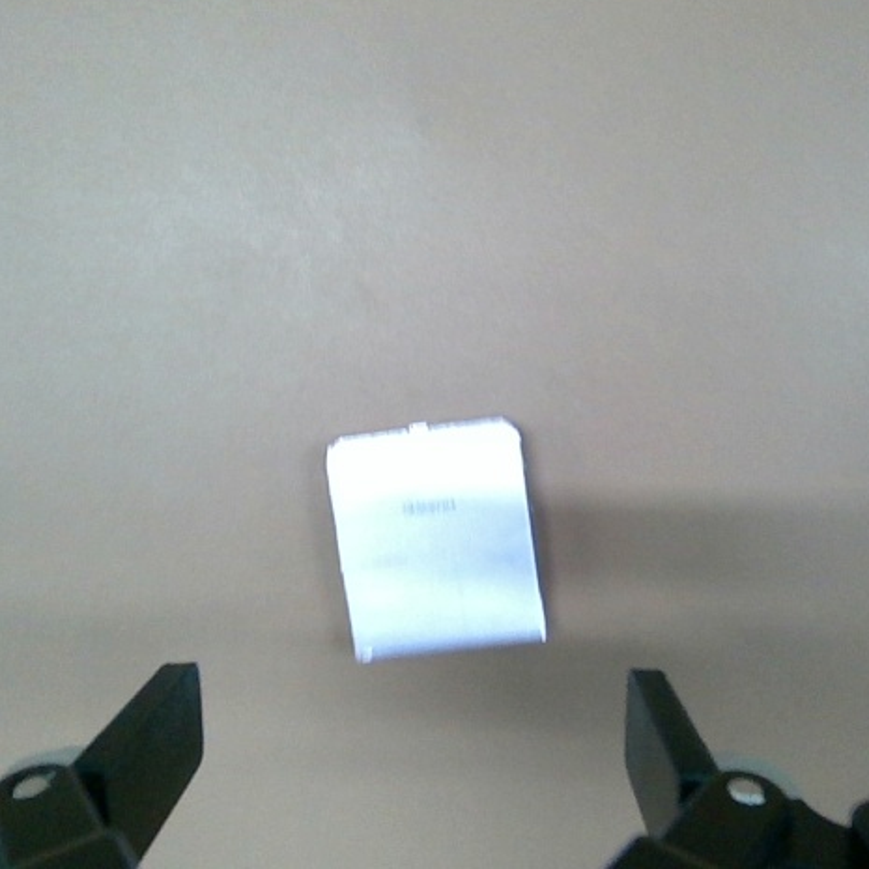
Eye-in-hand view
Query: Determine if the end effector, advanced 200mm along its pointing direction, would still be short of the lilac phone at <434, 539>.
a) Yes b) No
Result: b) No
